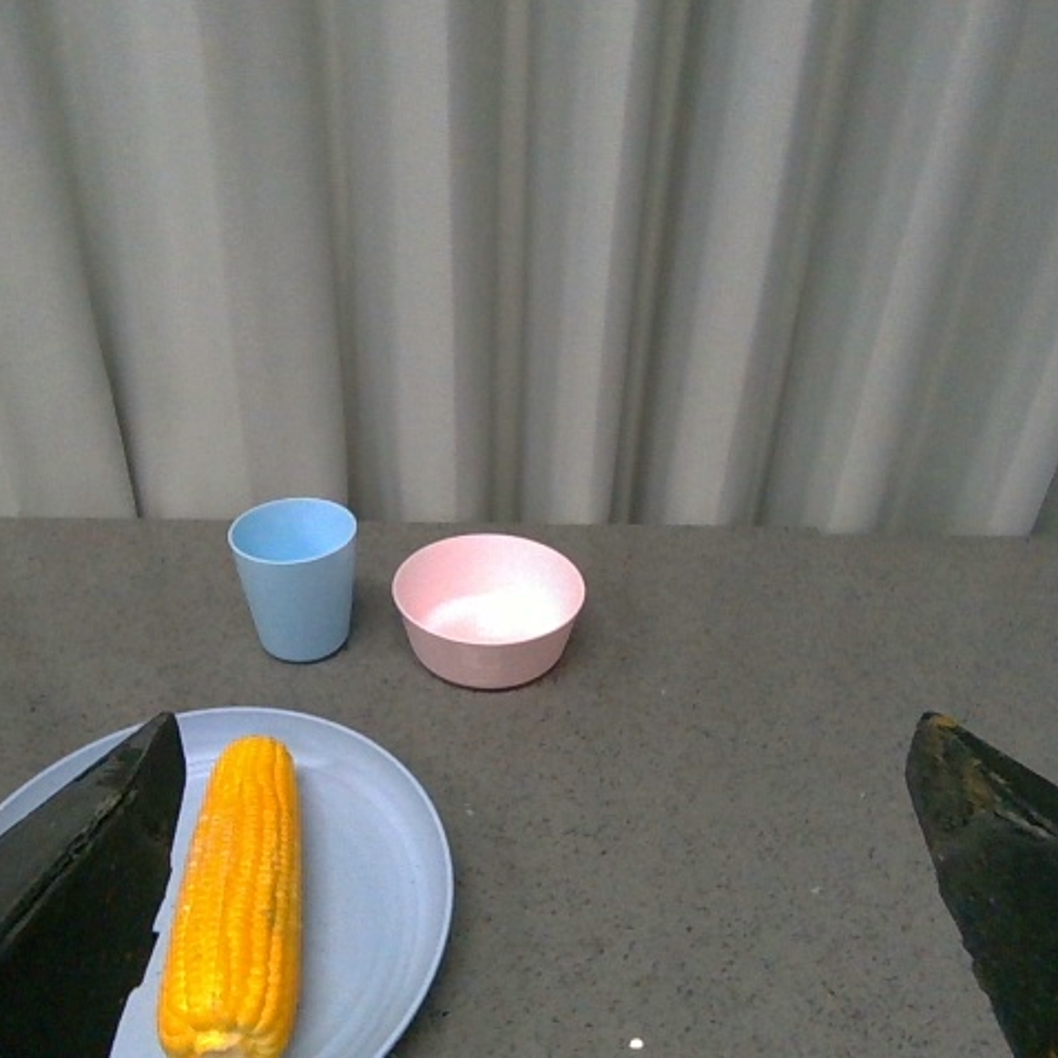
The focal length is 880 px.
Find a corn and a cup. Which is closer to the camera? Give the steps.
Corn: at (229, 986), depth ≈ 31.6 cm
Cup: at (273, 565), depth ≈ 50.6 cm
Compare the depths: 31.6 < 50.6
Answer: corn
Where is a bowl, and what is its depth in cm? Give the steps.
Pixel: (490, 603)
Endpoints: (401, 610), (578, 610)
Size in the image = 578 - 401 = 177 px
True size ≈ 11.2 cm
Distance = focal length * true size / size in the image = 880 * 11.2 / 177 = 55.7 cm
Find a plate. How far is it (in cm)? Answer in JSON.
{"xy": [377, 859], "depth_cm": 41.3}
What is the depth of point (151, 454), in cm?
70.2
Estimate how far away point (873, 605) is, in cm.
61.4
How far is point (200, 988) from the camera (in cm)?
31.6
